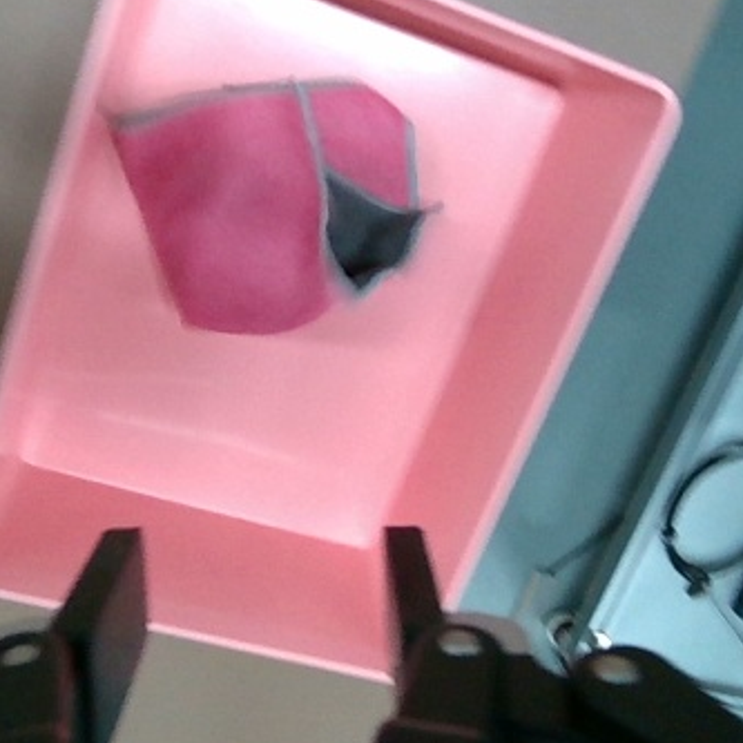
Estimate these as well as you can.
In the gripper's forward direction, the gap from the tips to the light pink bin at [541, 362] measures 249 millimetres.
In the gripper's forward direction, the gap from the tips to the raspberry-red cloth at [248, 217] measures 274 millimetres.
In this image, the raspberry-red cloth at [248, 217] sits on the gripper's left.
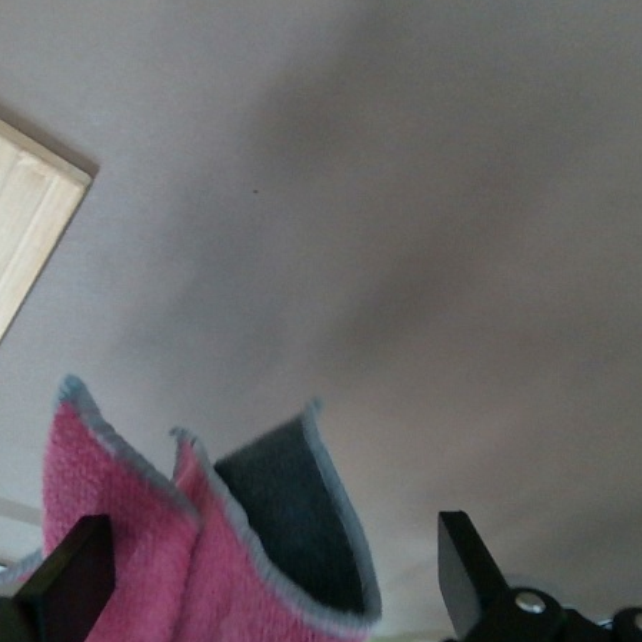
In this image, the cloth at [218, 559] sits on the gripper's left.
